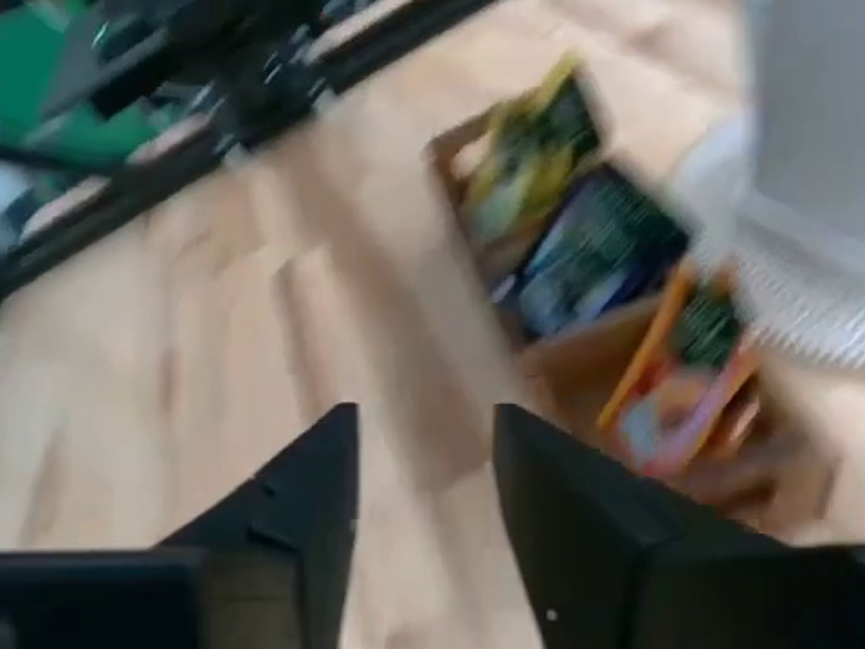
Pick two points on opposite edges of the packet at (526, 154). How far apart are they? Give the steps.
True size ≈ 8.8 cm
Edges: (466, 222), (583, 92)
Size in pixels = √((583 − 466)² + (222 − 92)²) = 175 px
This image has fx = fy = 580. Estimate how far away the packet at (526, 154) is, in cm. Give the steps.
Distance from the camera = focal length × true size / size in pixels = 580 × 8.8 / 175 = 29.2 cm
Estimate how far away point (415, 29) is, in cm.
58.0
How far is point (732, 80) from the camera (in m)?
0.36
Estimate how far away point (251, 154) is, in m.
0.60
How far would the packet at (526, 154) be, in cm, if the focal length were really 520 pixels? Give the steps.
Distance from the camera = focal length × true size / size in pixels = 520 × 8.8 / 175 = 26.1 cm
